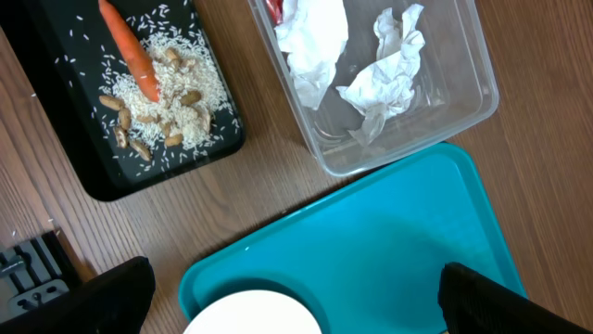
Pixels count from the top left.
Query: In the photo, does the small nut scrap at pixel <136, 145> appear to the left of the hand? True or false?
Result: true
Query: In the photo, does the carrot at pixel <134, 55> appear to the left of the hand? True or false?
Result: true
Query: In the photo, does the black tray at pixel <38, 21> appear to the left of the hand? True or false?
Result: true
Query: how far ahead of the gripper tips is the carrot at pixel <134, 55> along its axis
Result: ~0.270 m
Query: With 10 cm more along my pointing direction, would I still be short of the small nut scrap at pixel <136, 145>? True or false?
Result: true
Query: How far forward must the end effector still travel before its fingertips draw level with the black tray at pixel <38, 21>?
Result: ~0.294 m
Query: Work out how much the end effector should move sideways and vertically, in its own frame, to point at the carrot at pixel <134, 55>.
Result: 0.176 m to the left, then 0.040 m up
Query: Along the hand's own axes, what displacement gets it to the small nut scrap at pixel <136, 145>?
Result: 0.189 m to the left, then 0.058 m down, then 0.255 m forward
